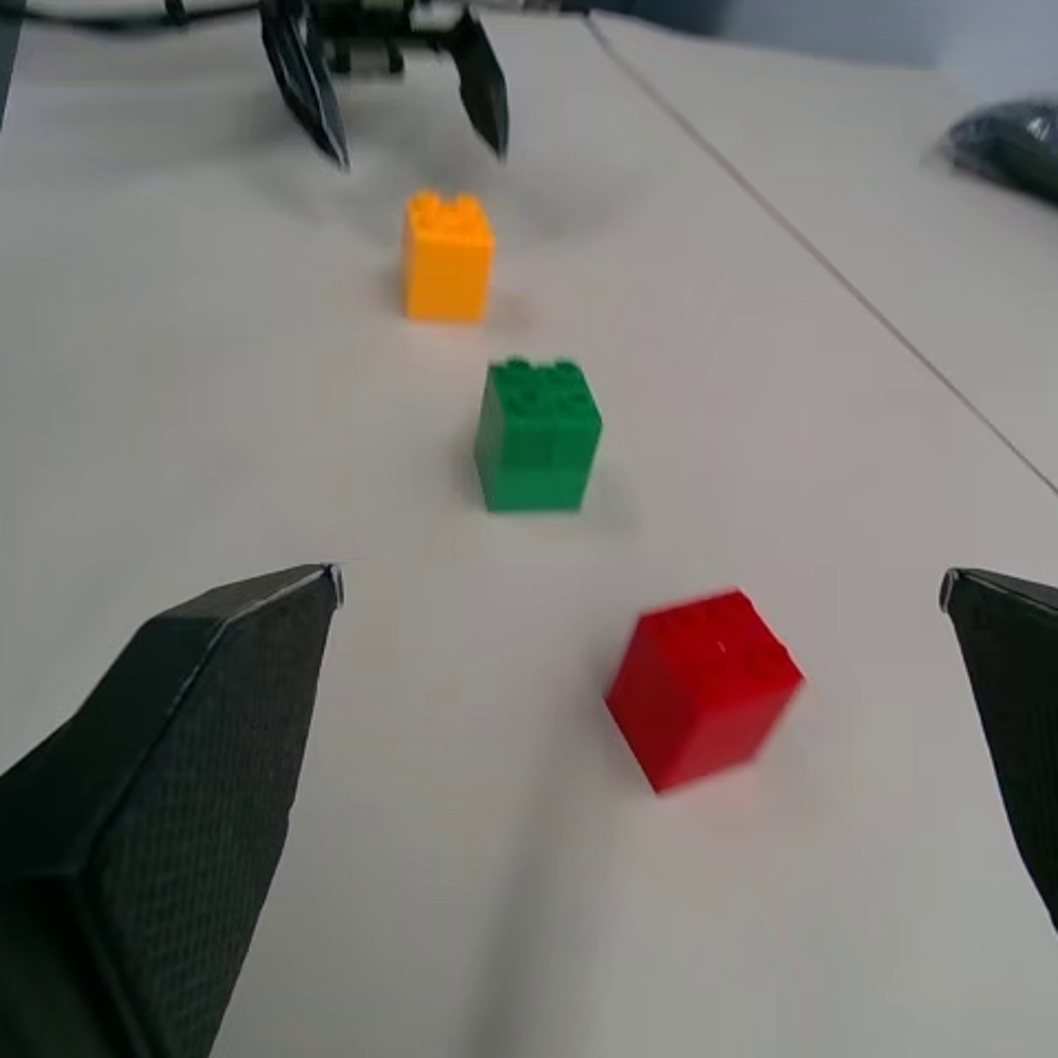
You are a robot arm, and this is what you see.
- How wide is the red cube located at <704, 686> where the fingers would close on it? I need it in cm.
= 5
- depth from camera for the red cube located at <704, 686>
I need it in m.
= 0.20
